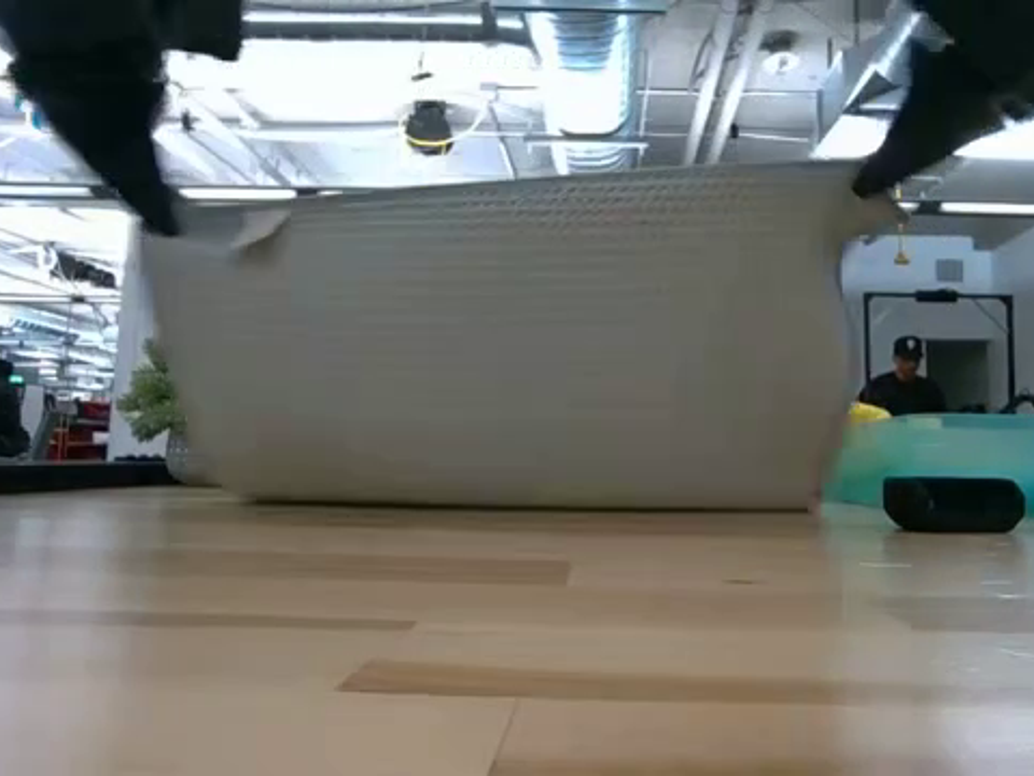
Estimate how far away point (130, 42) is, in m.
0.296
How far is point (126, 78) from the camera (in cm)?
34.3
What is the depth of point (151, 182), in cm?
37.4
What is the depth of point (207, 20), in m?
0.367
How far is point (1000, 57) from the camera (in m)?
0.267
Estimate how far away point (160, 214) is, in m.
0.382
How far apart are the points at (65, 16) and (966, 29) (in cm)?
35.7
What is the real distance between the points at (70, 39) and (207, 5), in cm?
10.1
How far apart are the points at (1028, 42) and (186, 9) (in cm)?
39.1
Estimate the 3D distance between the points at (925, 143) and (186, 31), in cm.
39.3
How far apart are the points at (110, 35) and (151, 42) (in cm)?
1.5
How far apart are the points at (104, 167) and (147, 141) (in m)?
0.025
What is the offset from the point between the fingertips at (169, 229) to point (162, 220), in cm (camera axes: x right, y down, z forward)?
0.1, -0.3, -0.7
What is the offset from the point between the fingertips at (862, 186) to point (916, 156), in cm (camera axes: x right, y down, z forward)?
1.7, -0.7, -2.9
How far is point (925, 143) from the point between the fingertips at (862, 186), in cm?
4.1
